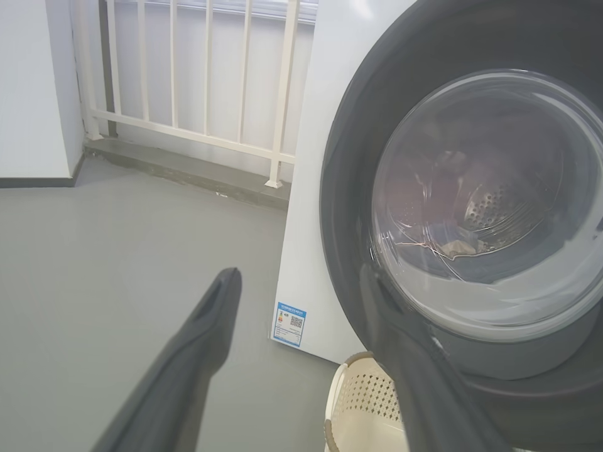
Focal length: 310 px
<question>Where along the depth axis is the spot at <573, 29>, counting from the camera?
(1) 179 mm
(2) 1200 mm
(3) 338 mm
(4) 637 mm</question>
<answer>3</answer>
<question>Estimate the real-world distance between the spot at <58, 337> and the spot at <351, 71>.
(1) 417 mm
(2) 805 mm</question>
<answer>2</answer>
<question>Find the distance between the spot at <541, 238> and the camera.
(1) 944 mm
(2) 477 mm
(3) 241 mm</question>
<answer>2</answer>
